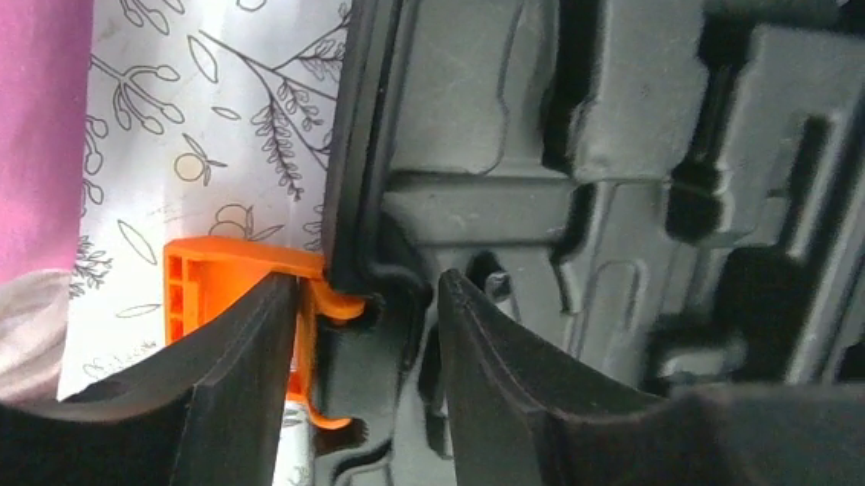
Starting from the centre of the picture, which direction leads away from the orange latch @ (211, 271), left or right? right
If someone accidentally deleted half the image and the part of the black tool case @ (601, 110) survived, which half went, right or left? left
